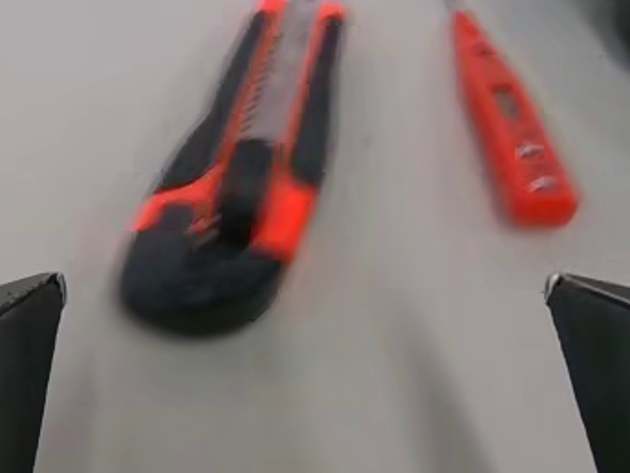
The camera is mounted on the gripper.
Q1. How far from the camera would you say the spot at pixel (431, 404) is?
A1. Approximately 15.1 cm.

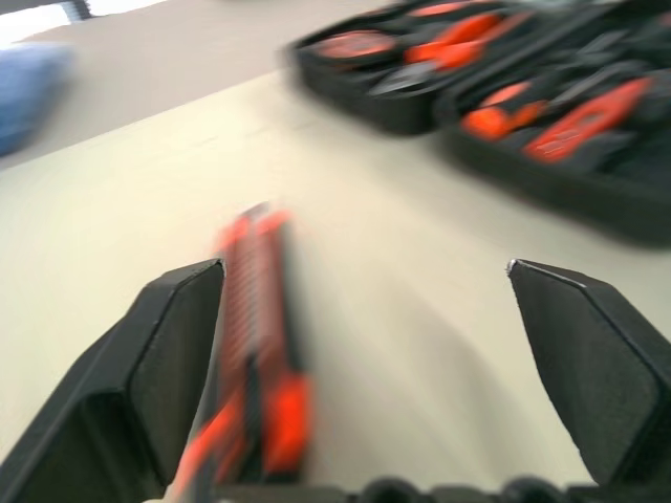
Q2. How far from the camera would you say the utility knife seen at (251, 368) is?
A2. Approximately 13.5 cm.

